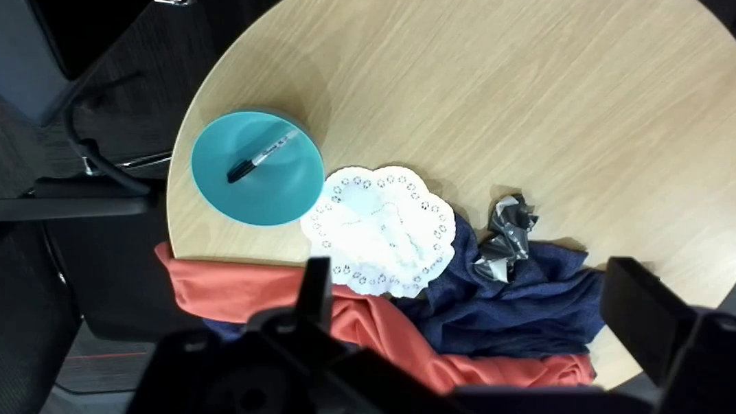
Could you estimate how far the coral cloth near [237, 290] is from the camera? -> Estimated at 0.816 m.
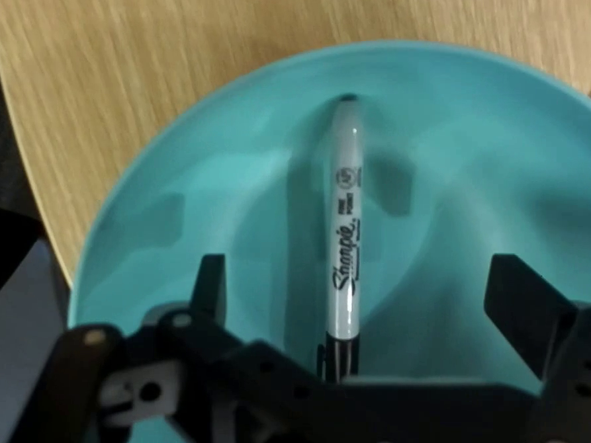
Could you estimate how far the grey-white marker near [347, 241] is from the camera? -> Estimated at 0.148 m.
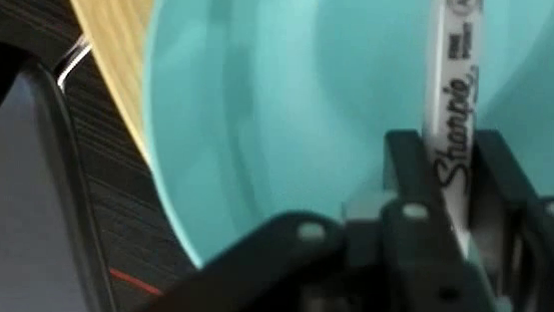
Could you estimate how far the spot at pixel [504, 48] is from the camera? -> Estimated at 0.229 m.
